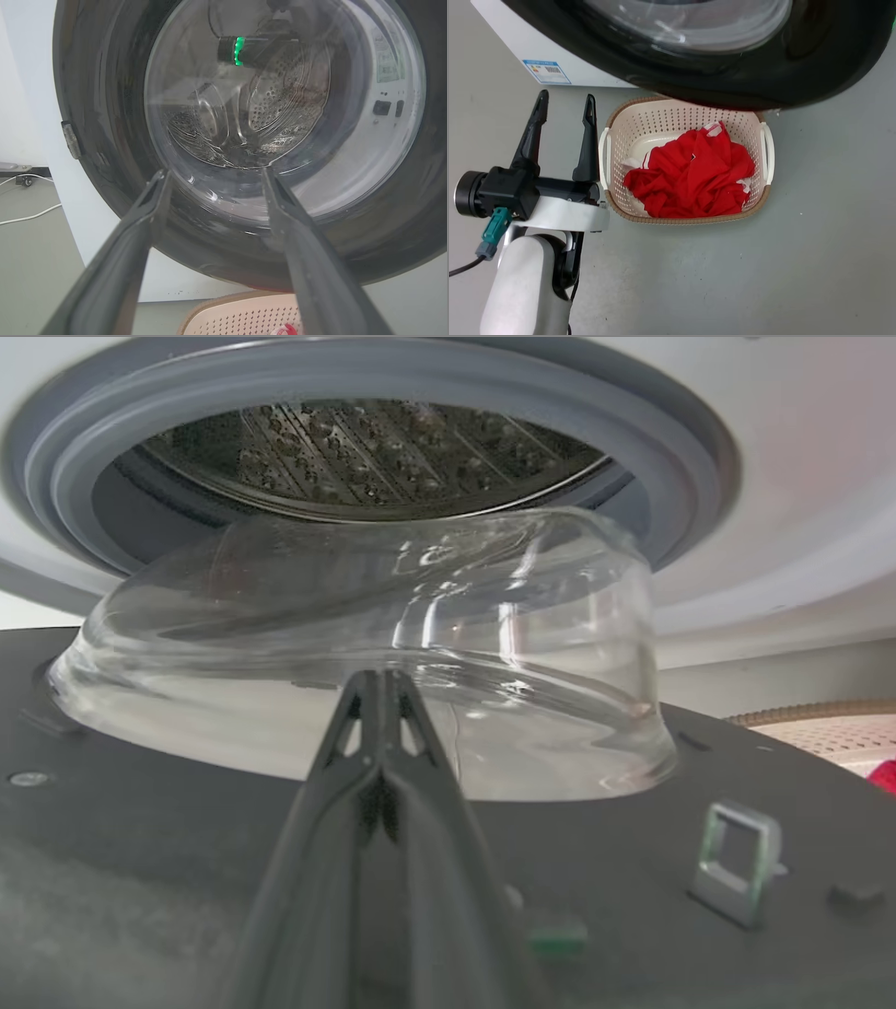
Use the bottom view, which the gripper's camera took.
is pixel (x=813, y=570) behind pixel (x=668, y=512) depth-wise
yes
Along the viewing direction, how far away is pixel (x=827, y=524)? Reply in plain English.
The range from the camera to pixel (x=827, y=524) is 25.8 centimetres.
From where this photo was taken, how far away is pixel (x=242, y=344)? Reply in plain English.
Along the camera's viewing axis, pixel (x=242, y=344) is 14.1 centimetres out.
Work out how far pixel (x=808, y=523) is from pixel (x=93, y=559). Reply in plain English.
A straight line from pixel (x=808, y=523) to pixel (x=93, y=559) would be 35.6 centimetres long.
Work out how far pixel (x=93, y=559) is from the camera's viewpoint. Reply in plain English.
In camera coordinates, pixel (x=93, y=559) has a depth of 27.5 centimetres.
